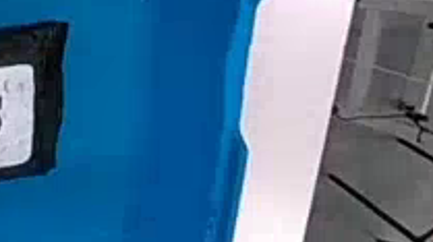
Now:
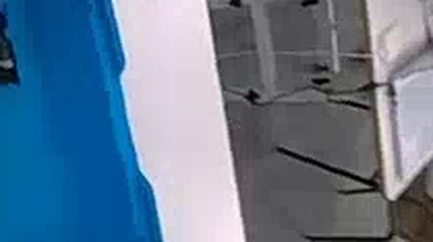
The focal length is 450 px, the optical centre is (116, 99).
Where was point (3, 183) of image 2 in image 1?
[69, 89]
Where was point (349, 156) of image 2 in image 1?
[404, 207]
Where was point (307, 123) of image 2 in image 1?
[370, 158]
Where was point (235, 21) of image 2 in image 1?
hidden
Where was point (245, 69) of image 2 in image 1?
hidden
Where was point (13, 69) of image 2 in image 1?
out of view
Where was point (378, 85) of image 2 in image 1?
out of view
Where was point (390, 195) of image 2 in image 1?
out of view
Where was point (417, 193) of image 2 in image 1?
out of view
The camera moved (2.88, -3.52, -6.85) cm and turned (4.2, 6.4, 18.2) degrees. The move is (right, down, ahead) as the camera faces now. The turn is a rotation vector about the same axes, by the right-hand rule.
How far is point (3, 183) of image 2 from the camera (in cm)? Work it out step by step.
Same point in image 1: (69, 89)
Lens distortion: small
With the camera's turn undone = (69, 89) rotated by (-4.2, -6.4, -18.2) degrees = (22, 145)
Disparity in y = 145 − 183 = -38 px
Pixels from centre = 145 − 99 = 46 px
Depth = (focal length × move down − pixels from centre × move ahead) / disparity = (450 × (-3.52) − 46 × (-6.85)) / (-38) = (-1584 − (-315.1)) / (-38) = -1268.9 / (-38) = 33.4 cm
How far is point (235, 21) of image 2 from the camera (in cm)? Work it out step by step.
Same point in image 1: hidden, so can't triangulate
Depth ≈ 174.7 cm
